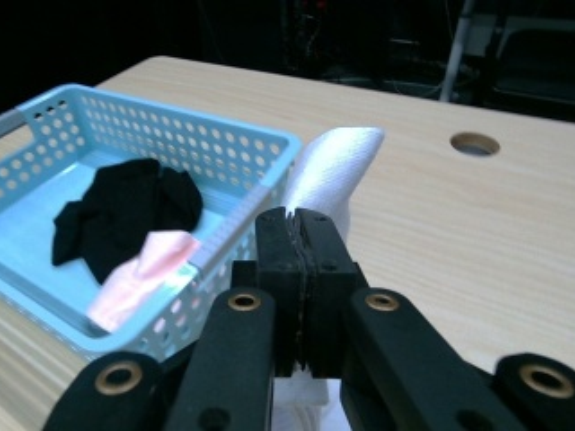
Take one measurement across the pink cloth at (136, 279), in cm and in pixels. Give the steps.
Real size ≈ 9.0 cm
Endpoints: (95, 323), (182, 232)
Size in pixels = sqrt((182 - 95)^2 + (323 - 232)^2) = 126 px
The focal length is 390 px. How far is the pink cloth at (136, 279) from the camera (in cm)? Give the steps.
Depth = focal length * real size / size in pixels = 390 * 9.0 / 126 = 27.9 cm
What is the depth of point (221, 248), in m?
0.230
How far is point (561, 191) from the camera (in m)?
0.359
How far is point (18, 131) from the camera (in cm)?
53.9
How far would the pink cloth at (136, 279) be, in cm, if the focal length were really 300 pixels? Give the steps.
Depth = focal length * real size / size in pixels = 300 * 9.0 / 126 = 21.4 cm
